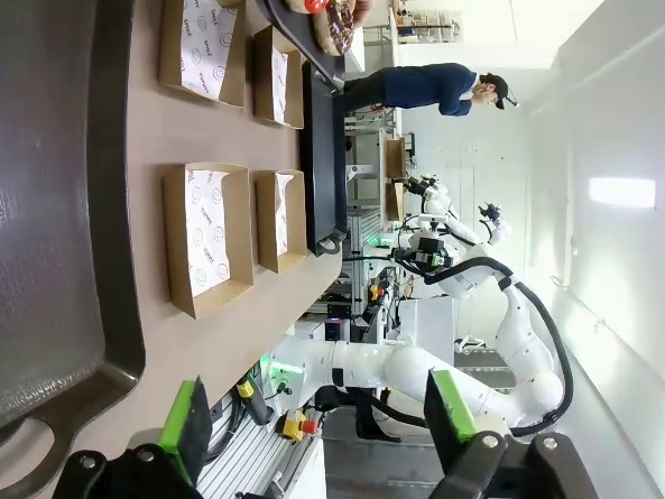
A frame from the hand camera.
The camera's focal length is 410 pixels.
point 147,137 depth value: 13in.
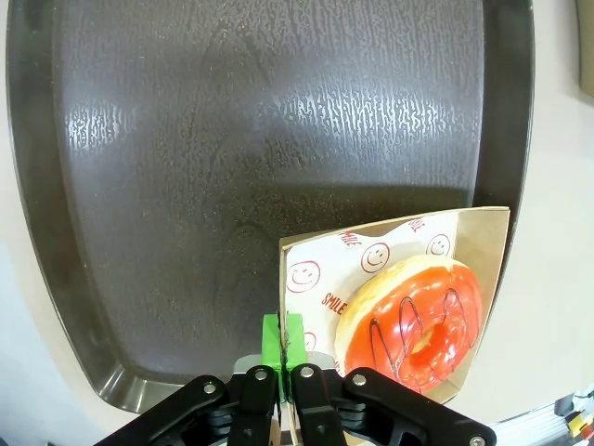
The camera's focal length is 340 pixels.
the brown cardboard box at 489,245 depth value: 7in.
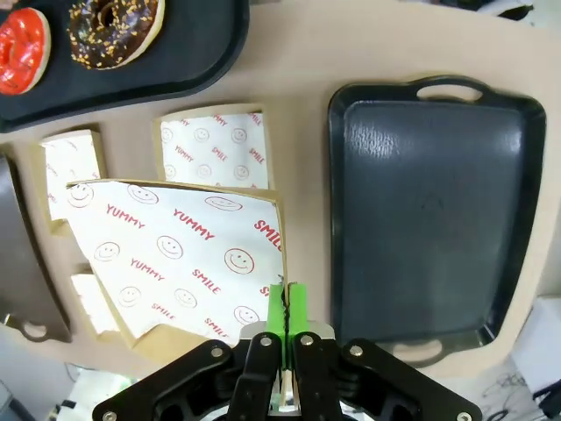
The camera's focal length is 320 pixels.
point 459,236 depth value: 15in.
